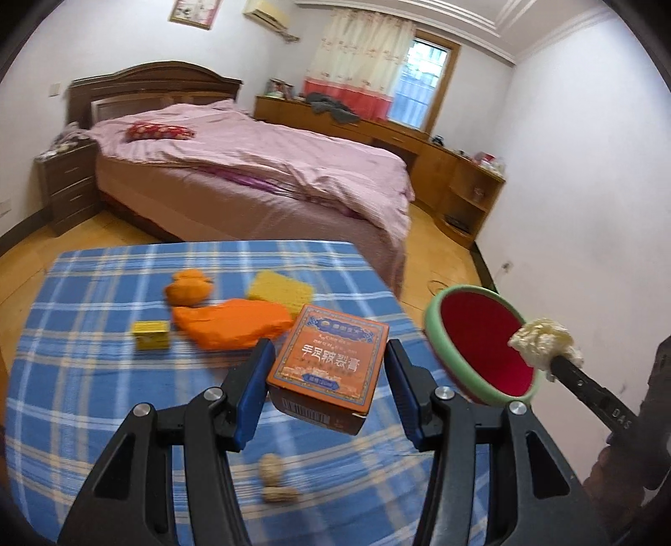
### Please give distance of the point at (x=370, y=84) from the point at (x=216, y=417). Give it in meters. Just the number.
3.6

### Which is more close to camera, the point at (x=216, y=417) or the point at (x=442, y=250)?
point at (x=216, y=417)

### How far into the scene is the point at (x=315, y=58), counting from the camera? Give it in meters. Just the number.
2.6

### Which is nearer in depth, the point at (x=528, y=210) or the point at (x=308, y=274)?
point at (x=308, y=274)

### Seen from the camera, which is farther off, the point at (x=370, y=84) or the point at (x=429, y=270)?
point at (x=370, y=84)

